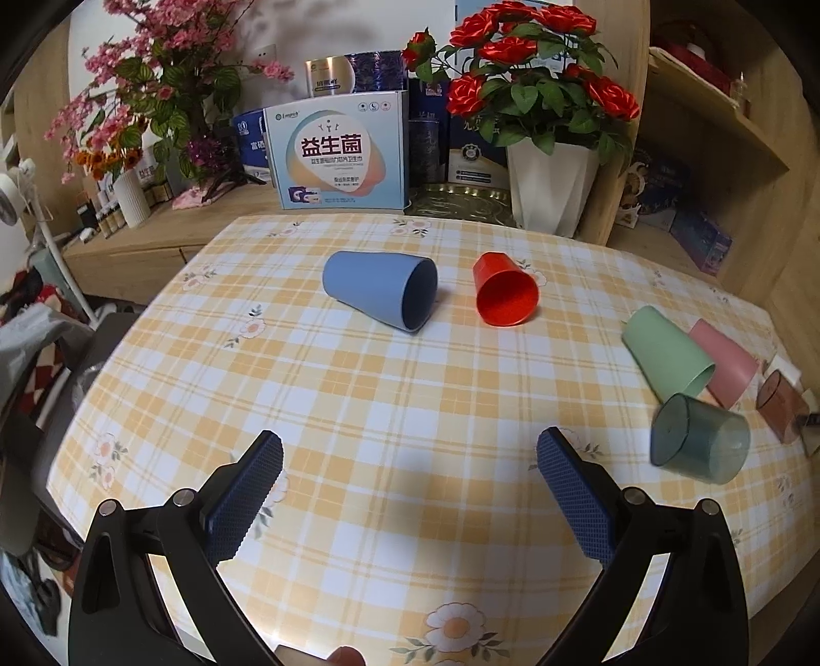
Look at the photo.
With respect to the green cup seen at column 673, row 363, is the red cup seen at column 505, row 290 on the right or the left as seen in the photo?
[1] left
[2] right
[1]
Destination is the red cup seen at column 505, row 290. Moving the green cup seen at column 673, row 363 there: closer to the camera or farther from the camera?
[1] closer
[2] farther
[2]
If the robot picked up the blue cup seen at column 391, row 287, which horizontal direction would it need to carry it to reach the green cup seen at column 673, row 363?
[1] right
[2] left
[1]
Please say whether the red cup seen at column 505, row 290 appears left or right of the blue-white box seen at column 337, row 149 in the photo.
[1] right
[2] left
[1]
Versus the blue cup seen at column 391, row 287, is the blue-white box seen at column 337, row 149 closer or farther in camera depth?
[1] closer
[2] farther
[2]
